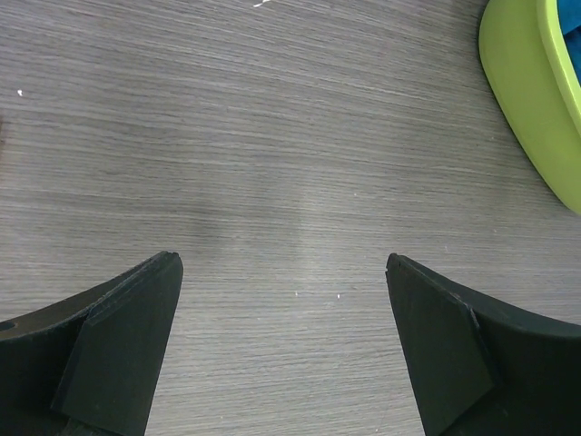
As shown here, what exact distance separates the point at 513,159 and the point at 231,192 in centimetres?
25.3

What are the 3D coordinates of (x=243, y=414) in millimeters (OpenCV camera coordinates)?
(-35, 141, 256)

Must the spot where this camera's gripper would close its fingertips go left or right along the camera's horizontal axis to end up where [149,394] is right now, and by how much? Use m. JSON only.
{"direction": "left", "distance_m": 0.043}

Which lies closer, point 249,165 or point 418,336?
point 418,336

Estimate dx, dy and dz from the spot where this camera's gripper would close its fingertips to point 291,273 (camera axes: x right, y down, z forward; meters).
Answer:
(0.004, 0.021, 0.109)

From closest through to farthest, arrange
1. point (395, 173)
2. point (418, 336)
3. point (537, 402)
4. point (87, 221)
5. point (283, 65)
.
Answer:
point (537, 402), point (418, 336), point (87, 221), point (283, 65), point (395, 173)

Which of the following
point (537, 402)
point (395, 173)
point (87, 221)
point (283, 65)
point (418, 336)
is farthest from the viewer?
point (395, 173)

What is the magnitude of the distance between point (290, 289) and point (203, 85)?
0.150 metres

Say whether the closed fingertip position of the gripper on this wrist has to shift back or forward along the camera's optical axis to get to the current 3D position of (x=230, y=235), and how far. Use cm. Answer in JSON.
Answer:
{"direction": "forward", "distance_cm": 9.2}

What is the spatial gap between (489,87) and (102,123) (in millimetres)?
300

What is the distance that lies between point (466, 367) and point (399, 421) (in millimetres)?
261

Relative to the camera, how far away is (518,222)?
324 millimetres

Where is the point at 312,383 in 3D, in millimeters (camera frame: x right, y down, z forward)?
(16, 125, 272)

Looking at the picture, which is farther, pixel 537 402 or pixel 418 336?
pixel 418 336

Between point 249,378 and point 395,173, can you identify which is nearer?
point 249,378

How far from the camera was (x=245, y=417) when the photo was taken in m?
0.257

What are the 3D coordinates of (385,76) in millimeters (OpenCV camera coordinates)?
(71, -108, 267)

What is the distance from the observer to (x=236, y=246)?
24.3 centimetres

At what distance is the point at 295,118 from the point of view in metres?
0.248

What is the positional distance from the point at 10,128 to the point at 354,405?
0.992ft

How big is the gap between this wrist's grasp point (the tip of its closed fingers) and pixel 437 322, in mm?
66

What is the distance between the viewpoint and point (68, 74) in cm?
20.3

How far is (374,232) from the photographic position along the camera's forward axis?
0.277 m

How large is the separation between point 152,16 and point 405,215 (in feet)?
0.733

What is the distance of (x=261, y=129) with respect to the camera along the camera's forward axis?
24.1cm

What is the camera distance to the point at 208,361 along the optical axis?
24.4 centimetres

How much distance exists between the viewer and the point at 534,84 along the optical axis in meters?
0.246
